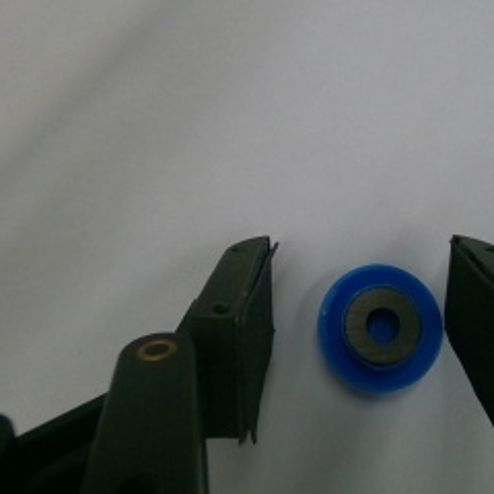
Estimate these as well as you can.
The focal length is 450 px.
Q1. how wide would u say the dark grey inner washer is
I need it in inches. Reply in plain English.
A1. The true width of the dark grey inner washer is 0.7 inches.

